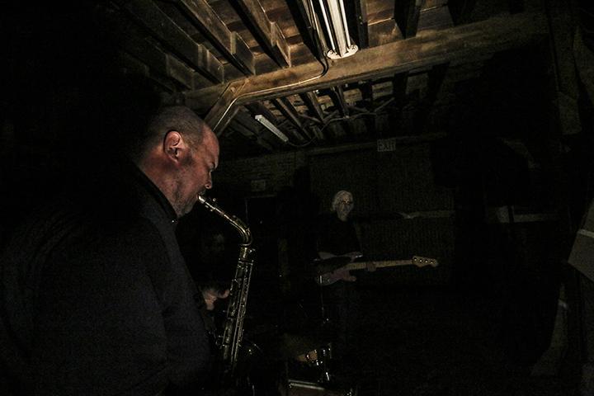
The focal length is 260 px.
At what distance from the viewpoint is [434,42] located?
3439 millimetres

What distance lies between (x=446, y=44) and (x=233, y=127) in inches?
188

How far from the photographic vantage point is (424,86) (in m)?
5.35

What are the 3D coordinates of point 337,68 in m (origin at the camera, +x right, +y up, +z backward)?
(0.58, 1.85, -3.77)

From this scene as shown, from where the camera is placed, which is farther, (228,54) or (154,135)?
(228,54)

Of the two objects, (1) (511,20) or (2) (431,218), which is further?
(2) (431,218)

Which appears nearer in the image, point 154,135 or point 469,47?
point 154,135

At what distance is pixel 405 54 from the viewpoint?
3.51m

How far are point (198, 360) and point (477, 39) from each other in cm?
442

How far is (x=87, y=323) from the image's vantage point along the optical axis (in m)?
0.89

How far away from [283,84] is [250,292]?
6466mm

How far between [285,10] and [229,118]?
1.69 metres

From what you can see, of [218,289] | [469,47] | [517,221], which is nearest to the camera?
[218,289]

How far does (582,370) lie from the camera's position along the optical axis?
8.66ft

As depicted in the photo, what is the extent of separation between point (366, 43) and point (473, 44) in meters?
1.30

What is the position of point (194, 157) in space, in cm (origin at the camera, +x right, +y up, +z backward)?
(-66, 26, -169)

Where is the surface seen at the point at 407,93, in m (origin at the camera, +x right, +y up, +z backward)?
(2.38, 2.24, -5.68)

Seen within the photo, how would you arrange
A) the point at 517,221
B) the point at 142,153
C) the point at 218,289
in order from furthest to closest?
the point at 517,221 → the point at 218,289 → the point at 142,153

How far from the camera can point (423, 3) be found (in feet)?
10.6

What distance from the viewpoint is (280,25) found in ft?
11.7

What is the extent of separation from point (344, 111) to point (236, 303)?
15.2ft

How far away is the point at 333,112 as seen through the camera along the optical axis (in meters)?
6.36

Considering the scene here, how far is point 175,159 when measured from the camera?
1567 millimetres
